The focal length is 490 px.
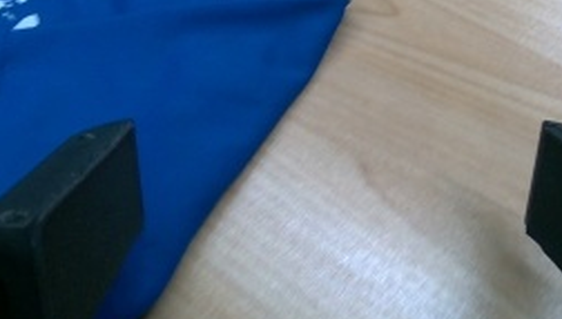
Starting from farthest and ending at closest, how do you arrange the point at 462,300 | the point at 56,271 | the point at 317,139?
the point at 317,139 → the point at 462,300 → the point at 56,271

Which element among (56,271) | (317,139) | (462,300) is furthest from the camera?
(317,139)

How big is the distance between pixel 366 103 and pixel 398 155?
17 mm

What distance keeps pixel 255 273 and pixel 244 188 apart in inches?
0.83

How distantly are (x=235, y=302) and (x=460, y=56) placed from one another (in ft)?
0.292

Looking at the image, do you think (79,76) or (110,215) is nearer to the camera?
(110,215)

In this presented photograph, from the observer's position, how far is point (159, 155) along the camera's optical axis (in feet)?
0.406

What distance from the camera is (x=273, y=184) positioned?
122 millimetres

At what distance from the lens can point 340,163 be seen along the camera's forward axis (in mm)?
122

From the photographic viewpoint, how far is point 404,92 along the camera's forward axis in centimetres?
13.0

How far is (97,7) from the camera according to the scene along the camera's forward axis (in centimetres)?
15.0

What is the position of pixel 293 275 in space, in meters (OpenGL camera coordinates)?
(0.003, -0.026, -0.111)

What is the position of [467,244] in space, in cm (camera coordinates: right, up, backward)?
(4.3, -1.9, -11.1)

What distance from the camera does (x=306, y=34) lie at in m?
0.135

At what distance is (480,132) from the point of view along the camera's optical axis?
0.123 meters

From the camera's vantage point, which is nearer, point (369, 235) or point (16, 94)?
point (369, 235)

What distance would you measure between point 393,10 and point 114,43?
8.4 cm

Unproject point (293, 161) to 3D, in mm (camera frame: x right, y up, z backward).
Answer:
(3, 0, -124)

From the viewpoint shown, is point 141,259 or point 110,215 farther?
point 141,259

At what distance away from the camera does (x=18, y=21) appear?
15.1 cm

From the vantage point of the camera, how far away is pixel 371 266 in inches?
4.37

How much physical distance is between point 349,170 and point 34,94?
0.291 feet
